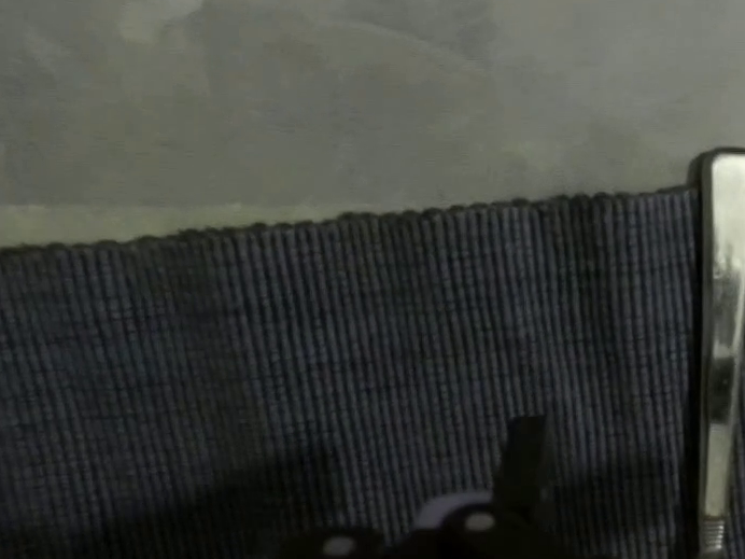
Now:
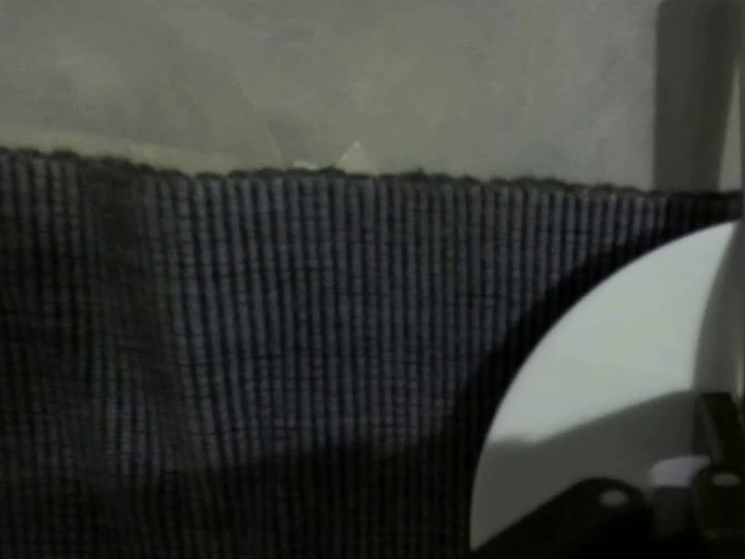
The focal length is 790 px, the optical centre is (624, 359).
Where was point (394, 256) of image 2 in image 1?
out of view
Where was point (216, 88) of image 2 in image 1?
[630, 145]
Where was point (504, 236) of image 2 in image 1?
out of view
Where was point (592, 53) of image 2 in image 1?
out of view
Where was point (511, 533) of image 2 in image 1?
on the gripper
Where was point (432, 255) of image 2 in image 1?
out of view
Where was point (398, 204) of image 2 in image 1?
out of view
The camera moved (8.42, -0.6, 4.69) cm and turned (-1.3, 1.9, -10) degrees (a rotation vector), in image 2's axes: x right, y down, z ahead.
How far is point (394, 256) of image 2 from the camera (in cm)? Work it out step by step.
Same point in image 1: out of view, so can't triangulate
Estimated depth ~ 16.3 cm
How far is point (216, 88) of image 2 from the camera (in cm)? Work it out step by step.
Same point in image 1: (630, 145)
Lens distortion: small
Corrected for the turn = (630, 145) rotated by (1.3, -1.9, 10) degrees = (643, 128)
Disparity in x = 643 - 216 = 427 px
Pixels from centre = 643 - 624 = 19 px
Depth = (focal length * move right - pixels from centre * move ahead) / disparity = (790 * 8.42 - 19 * 4.69) / 427 = (6651.8 - 89.11) / 427 = 6562.69 / 427 = 15.4 cm
